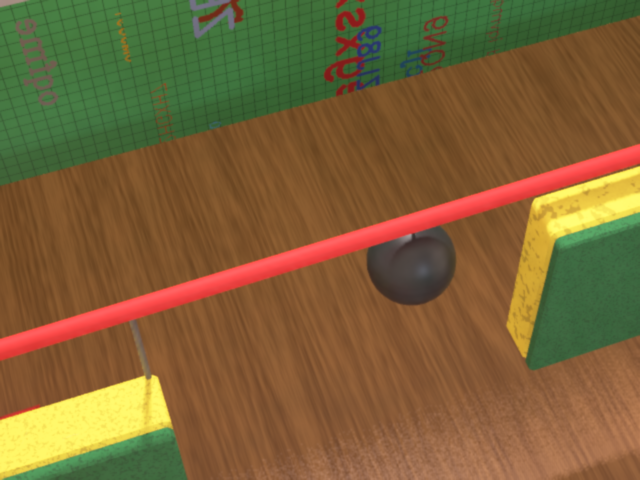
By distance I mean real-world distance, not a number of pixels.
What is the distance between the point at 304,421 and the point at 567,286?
0.185 meters

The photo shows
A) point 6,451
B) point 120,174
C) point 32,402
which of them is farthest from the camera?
point 120,174

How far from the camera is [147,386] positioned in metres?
0.444

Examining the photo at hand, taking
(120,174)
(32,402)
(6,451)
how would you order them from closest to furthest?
(6,451), (32,402), (120,174)

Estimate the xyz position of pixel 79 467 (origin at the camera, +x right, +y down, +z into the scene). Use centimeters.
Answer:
(-9.0, 8.5, 42.6)

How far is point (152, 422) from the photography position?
0.435 m

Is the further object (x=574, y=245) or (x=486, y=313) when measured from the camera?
(x=486, y=313)

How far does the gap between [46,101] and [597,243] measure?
0.398 m

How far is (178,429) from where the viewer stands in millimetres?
587

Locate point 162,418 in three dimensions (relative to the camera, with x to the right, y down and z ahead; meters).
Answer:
(-0.060, 0.068, 0.436)

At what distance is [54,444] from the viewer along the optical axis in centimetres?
43.1

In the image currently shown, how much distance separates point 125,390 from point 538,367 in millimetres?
185

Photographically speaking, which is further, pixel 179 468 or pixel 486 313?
pixel 486 313

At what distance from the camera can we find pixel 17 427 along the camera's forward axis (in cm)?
43.5

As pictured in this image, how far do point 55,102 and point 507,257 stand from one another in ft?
0.971

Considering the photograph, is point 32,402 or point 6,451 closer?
point 6,451

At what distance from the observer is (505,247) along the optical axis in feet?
2.134

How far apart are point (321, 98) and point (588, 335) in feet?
1.135

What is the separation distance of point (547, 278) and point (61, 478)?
0.203m

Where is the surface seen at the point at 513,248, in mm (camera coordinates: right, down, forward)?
(110, 5, 650)

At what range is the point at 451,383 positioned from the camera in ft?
1.968

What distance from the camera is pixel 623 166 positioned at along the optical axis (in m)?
0.442

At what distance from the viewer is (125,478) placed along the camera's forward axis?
0.444 metres
